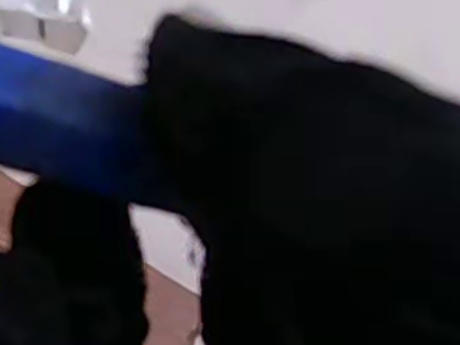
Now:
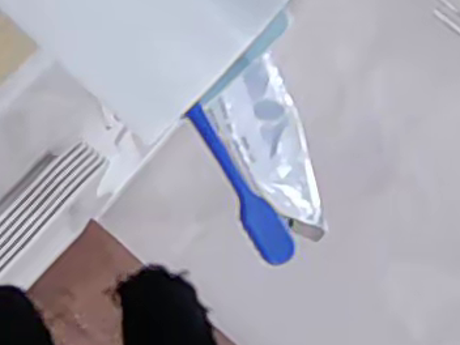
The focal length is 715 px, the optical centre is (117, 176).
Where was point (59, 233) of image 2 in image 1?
out of view
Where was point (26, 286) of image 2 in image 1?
out of view
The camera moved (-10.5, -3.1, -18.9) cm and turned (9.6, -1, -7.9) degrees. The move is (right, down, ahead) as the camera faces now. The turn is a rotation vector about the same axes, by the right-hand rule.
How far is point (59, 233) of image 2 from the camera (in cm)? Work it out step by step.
In image 1: out of view, so can't triangulate
Estimated depth ~ 59.5 cm
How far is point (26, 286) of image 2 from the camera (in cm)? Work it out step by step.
In image 1: out of view, so can't triangulate
Estimated depth ~ 56.9 cm
